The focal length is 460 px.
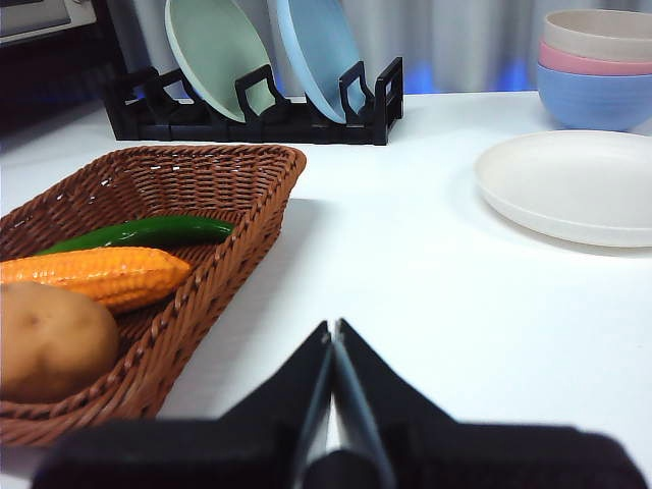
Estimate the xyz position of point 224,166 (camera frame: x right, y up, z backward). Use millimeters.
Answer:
(-99, 69, -415)

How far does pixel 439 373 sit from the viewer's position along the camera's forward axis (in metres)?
0.256

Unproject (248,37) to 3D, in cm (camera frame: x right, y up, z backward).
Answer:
(-12.7, 30.5, -68.2)

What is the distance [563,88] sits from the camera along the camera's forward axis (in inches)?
19.58

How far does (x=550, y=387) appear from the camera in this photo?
24.1cm

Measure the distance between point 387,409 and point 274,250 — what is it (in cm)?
30.9

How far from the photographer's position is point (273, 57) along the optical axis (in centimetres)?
79.5

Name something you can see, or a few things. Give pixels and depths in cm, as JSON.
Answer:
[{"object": "potato", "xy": [51, 341], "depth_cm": 21.5}, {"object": "orange corn", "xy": [103, 278], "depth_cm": 27.3}, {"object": "green cucumber", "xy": [138, 234], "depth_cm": 34.3}, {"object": "white plate", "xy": [571, 183], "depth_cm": 42.7}]

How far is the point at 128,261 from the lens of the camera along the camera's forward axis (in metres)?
0.282

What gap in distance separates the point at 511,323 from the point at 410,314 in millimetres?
62

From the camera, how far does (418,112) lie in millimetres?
675

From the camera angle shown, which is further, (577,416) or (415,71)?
(415,71)

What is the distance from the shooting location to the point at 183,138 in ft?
2.150

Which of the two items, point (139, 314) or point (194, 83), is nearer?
point (139, 314)

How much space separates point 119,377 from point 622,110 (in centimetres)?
52.6

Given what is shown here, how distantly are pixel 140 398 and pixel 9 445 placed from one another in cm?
4.9

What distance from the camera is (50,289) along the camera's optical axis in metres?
0.235

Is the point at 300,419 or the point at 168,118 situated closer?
the point at 300,419
